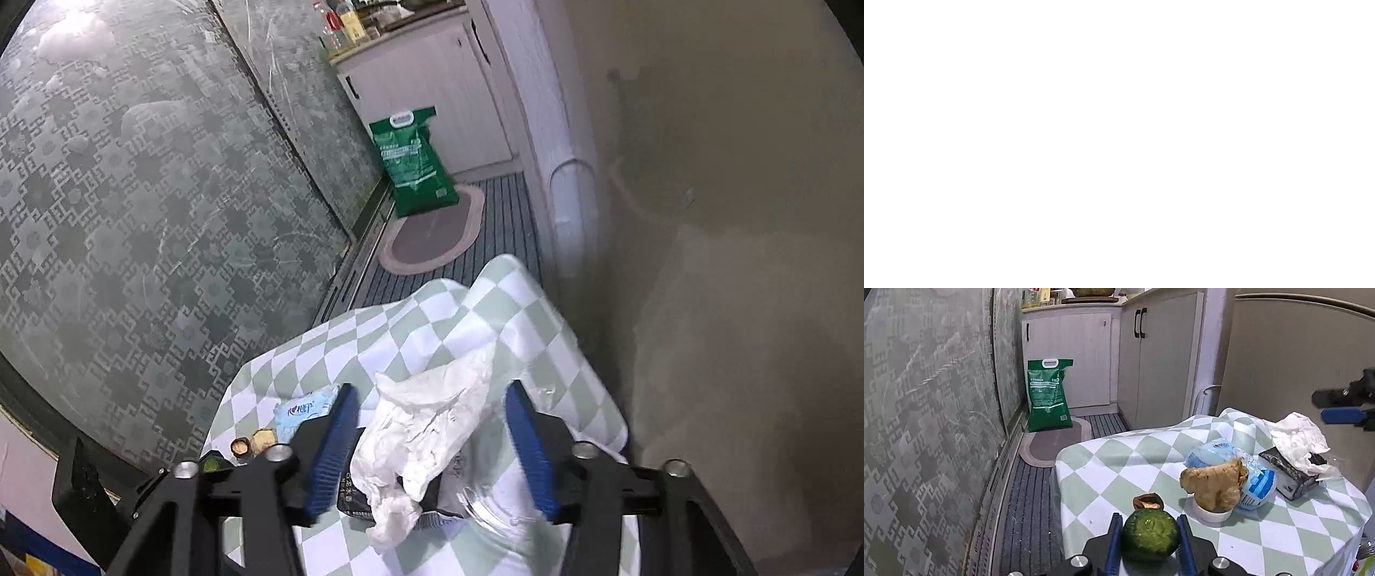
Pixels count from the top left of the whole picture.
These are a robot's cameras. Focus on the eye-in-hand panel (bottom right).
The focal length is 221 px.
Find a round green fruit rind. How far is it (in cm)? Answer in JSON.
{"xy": [1150, 534], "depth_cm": 10.1}
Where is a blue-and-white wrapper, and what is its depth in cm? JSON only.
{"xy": [1255, 485], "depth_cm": 14.7}
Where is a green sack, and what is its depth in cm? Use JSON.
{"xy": [1049, 394], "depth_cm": 110.0}
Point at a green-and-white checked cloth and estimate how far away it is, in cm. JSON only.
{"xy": [1115, 464], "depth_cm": 18.7}
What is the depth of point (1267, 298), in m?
0.288
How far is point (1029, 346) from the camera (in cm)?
99.4
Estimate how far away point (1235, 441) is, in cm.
23.5
